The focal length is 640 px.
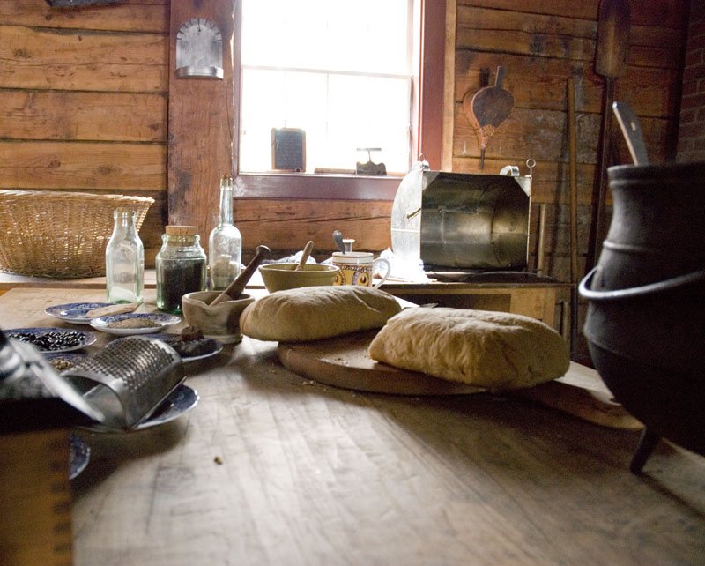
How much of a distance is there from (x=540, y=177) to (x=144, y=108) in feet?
7.71

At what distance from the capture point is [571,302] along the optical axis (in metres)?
3.93

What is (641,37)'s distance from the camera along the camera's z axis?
397cm

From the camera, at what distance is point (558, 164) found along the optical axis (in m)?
3.95

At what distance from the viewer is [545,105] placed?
12.7 feet

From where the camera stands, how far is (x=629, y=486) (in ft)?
2.18

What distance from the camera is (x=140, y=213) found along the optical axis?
2885 millimetres

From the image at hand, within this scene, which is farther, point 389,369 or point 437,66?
point 437,66

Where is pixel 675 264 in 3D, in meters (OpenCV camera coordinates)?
(0.29, -0.02, 0.57)

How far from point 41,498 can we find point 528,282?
2608 millimetres

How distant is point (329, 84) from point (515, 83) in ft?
3.67

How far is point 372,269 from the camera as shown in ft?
5.98

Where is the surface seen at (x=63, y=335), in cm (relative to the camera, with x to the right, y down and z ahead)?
(-56, 10, 122)

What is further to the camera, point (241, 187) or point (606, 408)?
point (241, 187)

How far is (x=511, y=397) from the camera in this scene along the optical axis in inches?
38.5

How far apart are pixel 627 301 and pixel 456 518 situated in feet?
0.87

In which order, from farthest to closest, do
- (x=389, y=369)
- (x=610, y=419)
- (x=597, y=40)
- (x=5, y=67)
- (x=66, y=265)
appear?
(x=597, y=40) → (x=5, y=67) → (x=66, y=265) → (x=389, y=369) → (x=610, y=419)

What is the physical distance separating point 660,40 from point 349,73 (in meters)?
1.99

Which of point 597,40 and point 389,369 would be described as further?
point 597,40

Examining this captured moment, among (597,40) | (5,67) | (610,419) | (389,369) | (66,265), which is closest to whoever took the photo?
(610,419)

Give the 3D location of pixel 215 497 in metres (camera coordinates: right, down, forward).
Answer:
(-0.13, 0.21, 0.62)

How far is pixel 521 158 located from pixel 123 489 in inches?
142

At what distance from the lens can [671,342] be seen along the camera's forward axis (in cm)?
57
